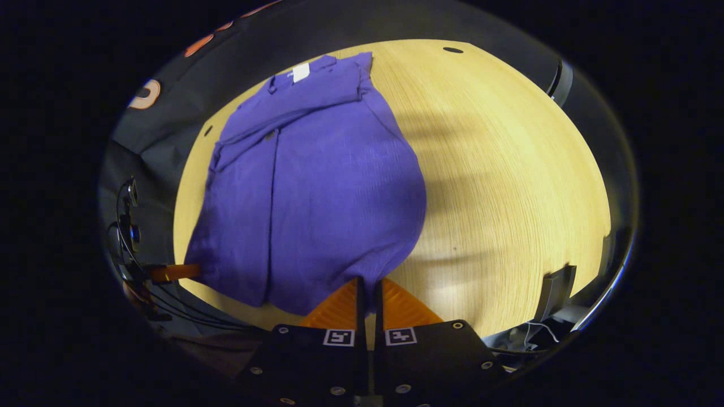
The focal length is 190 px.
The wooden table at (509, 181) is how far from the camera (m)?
0.146 m
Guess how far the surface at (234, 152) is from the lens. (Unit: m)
0.246 m
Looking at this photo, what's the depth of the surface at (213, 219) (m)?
0.230 m
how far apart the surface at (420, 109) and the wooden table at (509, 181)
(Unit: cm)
14.7 cm
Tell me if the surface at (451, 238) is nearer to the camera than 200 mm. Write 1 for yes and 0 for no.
1
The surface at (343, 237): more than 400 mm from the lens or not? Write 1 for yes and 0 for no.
0
